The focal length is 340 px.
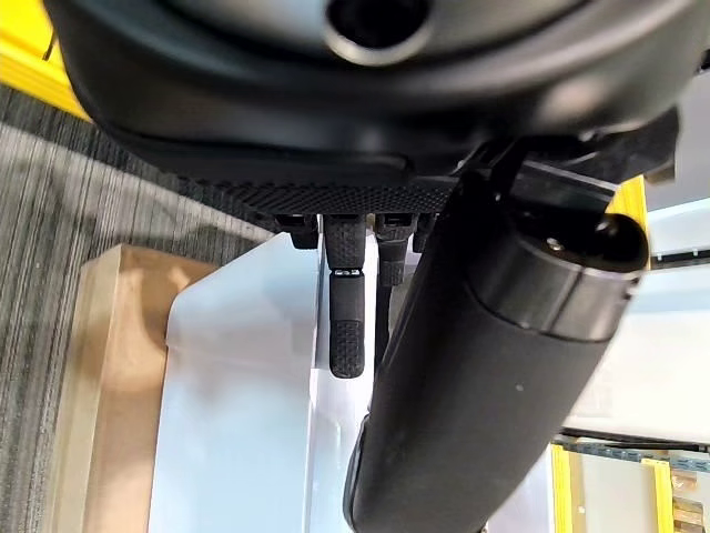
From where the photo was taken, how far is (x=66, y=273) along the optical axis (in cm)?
45.8

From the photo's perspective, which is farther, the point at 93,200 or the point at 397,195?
the point at 93,200

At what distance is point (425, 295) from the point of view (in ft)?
0.215

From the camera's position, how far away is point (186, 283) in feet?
1.319

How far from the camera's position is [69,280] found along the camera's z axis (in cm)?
46.0

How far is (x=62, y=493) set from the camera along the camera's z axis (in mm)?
395

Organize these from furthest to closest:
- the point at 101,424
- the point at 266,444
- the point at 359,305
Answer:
1. the point at 101,424
2. the point at 266,444
3. the point at 359,305

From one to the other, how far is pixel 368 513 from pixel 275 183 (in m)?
0.083

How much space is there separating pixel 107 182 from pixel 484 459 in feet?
2.059

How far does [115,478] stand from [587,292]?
471 millimetres

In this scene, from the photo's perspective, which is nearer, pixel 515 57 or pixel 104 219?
pixel 515 57

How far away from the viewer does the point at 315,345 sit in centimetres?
19.8

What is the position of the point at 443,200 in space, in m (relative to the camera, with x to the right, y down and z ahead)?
(0.017, -0.019, 0.081)

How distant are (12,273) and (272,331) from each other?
16.96 inches

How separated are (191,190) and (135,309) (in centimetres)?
28.6

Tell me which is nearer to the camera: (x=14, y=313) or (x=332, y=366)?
(x=332, y=366)

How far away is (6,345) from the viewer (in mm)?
408

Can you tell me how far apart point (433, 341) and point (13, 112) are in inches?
25.36

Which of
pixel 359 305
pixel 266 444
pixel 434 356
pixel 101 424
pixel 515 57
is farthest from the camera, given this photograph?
pixel 101 424

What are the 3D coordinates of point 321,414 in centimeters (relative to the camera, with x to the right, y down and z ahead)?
(-2.9, 7.5, 18.7)

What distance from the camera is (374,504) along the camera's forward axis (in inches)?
3.31

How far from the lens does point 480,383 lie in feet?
0.201

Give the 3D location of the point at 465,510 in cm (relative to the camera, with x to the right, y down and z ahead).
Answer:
(2.1, 5.3, 7.7)
